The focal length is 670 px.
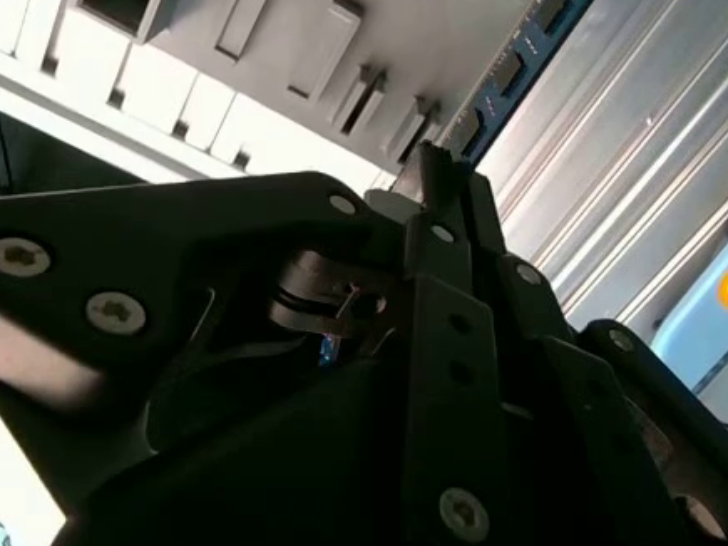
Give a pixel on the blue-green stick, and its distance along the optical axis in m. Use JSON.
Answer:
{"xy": [553, 2], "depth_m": 0.156}

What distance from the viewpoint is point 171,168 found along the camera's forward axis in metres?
0.413

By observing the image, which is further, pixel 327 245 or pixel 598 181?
pixel 598 181

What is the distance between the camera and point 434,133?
0.358 m

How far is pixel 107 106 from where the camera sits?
1.291 feet

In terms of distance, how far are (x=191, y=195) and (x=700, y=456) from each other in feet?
0.292

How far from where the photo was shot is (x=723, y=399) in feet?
1.464

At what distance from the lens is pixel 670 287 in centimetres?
43.6

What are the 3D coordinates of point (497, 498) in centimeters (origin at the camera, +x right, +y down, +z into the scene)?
(1.5, 2.4, 7.2)

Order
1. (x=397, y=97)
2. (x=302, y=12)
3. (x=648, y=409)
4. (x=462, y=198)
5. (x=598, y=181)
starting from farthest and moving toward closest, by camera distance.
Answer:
(x=598, y=181) → (x=397, y=97) → (x=302, y=12) → (x=462, y=198) → (x=648, y=409)

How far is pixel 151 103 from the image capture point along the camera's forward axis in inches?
15.34

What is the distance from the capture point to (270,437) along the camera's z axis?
0.243 ft

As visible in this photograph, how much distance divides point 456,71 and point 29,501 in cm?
33.2

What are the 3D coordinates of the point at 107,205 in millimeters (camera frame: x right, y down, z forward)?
(-35, -9, 93)

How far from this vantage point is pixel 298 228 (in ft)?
0.356

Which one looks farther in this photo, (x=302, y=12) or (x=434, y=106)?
(x=434, y=106)

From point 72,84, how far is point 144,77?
0.043m

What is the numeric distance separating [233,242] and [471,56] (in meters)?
0.292
